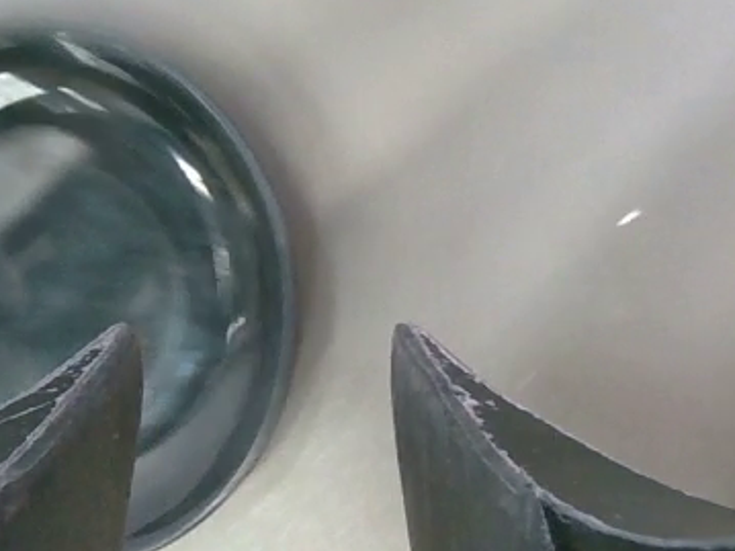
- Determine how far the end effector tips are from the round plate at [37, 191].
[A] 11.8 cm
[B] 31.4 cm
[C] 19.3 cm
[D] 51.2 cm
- A
